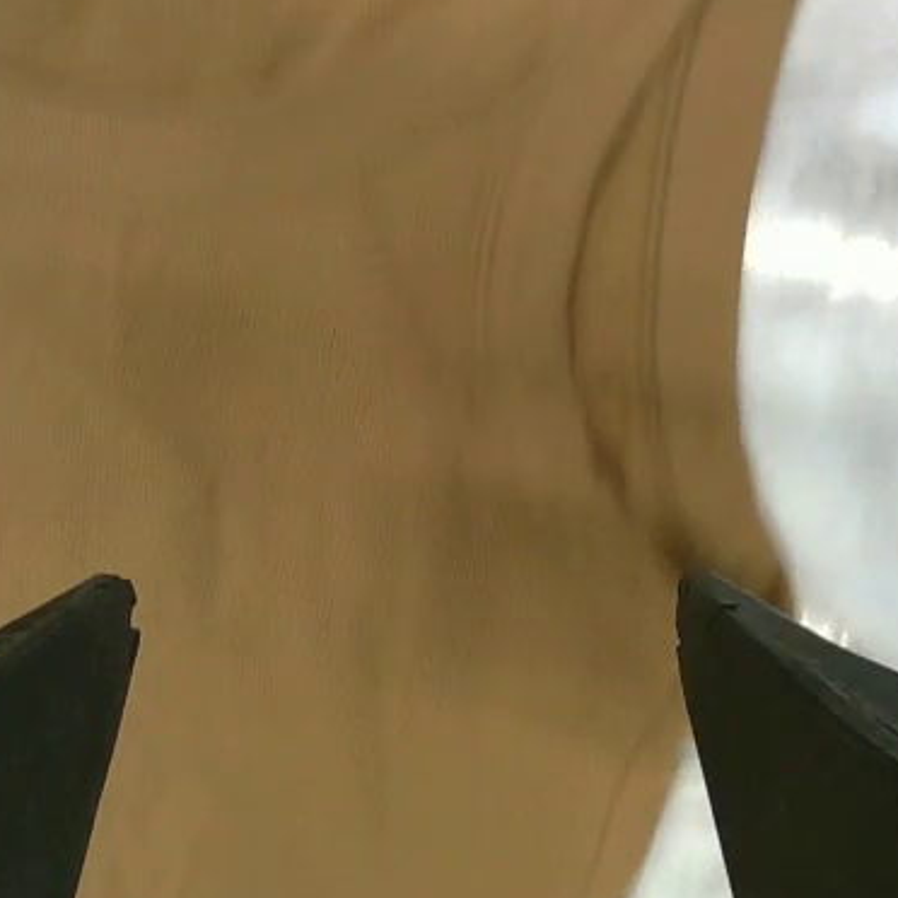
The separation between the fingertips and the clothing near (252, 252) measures 11.3 centimeters.
